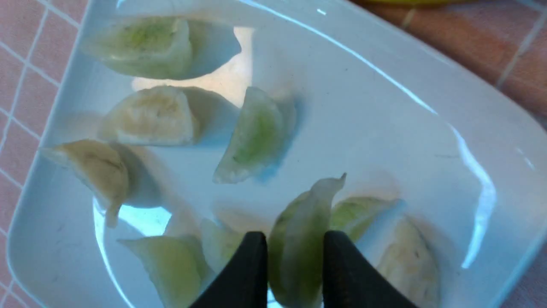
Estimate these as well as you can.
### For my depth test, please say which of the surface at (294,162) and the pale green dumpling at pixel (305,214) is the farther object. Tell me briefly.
The surface at (294,162) is deeper.

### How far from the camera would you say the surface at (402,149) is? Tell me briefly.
It's roughly 17.7 cm from the lens.

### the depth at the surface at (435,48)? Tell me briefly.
17.2 cm from the camera.

